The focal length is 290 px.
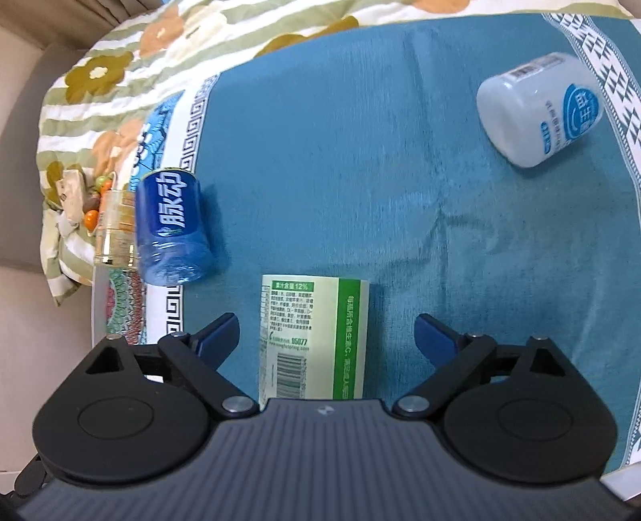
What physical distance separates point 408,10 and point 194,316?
2.066 feet

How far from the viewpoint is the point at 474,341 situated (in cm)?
8.3

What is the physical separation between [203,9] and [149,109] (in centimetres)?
38.2

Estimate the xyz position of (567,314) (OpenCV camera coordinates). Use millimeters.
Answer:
(156, 44, 141)

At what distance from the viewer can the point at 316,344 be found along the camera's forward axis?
13.9 cm

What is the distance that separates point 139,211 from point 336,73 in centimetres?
21.1

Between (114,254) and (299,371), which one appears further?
(114,254)

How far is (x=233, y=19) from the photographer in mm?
616

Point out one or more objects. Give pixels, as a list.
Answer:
- blue label [580, 115]

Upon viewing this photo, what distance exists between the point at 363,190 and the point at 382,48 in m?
0.145

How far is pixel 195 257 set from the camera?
21.7cm

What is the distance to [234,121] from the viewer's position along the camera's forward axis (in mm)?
274

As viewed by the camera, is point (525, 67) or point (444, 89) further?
point (444, 89)

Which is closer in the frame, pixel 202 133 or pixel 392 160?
pixel 392 160

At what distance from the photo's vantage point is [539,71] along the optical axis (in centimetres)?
11.6

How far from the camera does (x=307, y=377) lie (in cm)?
13.6

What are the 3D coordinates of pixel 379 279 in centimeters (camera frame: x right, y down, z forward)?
(3.7, 2.2, 19.4)

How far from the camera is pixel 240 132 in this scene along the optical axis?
26.8 centimetres
